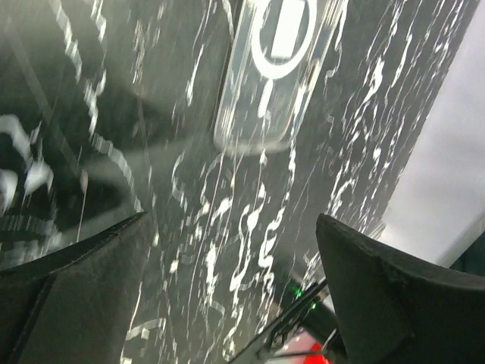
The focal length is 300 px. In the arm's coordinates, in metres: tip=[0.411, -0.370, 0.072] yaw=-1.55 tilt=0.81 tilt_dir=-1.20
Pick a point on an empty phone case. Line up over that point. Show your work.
Empty phone case: pixel (273, 68)
Going straight down, the gripper lands at: (179, 182)
Error right in the image: about 0.073 m
Error up in the image: about 0.052 m
Image right, in the arm's axes = (cos(yaw), sin(yaw)) = (cos(-1.55), sin(-1.55)) = (0.021, -1.000)
Image up, in the arm's axes = (-sin(yaw), cos(yaw)) = (1.000, 0.021)
Move = error right * image right + error up * image up = 0.073 * (0.021, -1.000) + 0.052 * (1.000, 0.021) = (0.054, -0.072) m
Goal = tip + move = (0.411, -0.370) + (0.054, -0.072) = (0.465, -0.442) m
Distance to move = sqrt(0.054^2 + (-0.072)^2) = 0.090 m
Lined up before the move (within 0.02 m)? 0.090 >= 0.02, so no
